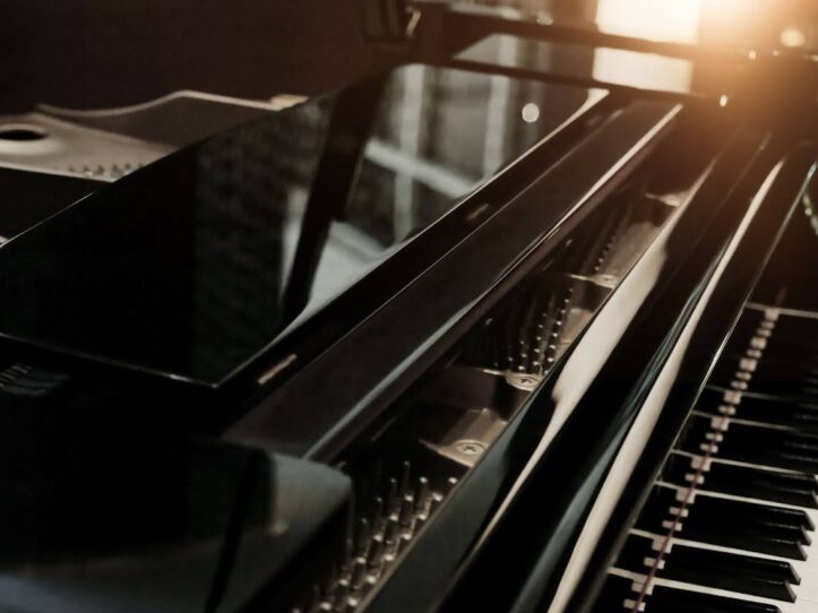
### What is the depth value of the black piano key at (x=726, y=529) (cm)?
approx. 101.2cm

### what is distance between the piano keyboard at (x=742, y=563) and the black piano key at (x=726, y=529)
I need it in cm.
approx. 2.5cm

### Could you check which is nearer to the camera, point (x=668, y=281) or point (x=121, y=607)?
point (x=121, y=607)

### What depth would a depth sensor at the camera report for the piano keyboard (cm)?
approx. 99.6cm

### is point (x=420, y=137) closer than 40cm to the camera
nope

### distance camera point (x=114, y=344)
I need it in cm.
approx. 81.2cm

### How much is the distance from point (x=114, y=344) to point (x=668, y=281) (cm)?
approx. 32.2cm

### Say how far point (x=121, y=607) is from point (x=420, y=137). I need it in cm.
approx. 50.7cm

